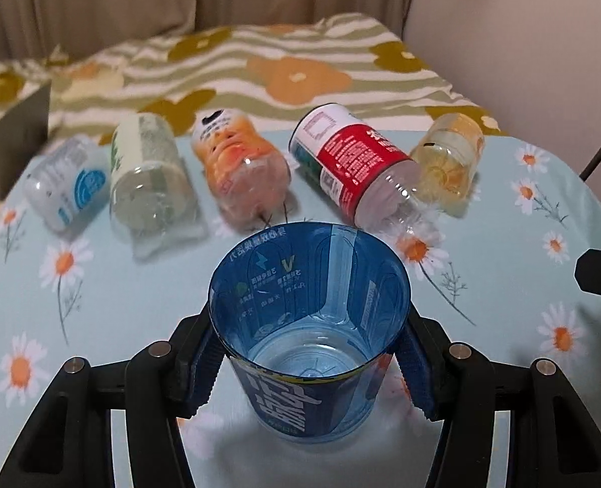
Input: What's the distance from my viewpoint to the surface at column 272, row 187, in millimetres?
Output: The camera is 219 mm from the surface at column 272, row 187.
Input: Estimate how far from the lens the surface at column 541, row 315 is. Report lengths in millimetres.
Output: Roughly 190 mm from the viewpoint.
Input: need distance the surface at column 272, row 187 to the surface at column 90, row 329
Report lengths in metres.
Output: roughly 0.171 m
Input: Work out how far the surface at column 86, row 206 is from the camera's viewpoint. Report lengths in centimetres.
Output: That's 24.3 cm.
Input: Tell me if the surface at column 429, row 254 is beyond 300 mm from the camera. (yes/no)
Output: No.
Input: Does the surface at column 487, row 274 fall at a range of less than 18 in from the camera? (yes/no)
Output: Yes.
